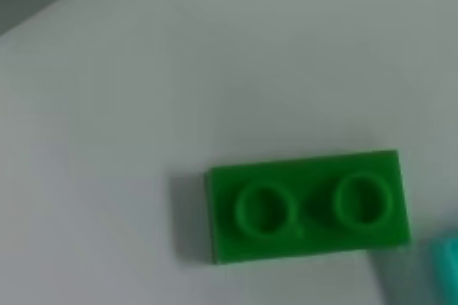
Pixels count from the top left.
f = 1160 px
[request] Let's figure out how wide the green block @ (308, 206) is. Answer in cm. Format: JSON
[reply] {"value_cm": 1.5}
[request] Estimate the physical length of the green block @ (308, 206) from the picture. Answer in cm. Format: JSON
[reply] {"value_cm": 3.1}
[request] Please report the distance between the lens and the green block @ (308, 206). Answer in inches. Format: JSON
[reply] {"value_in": 7.4}
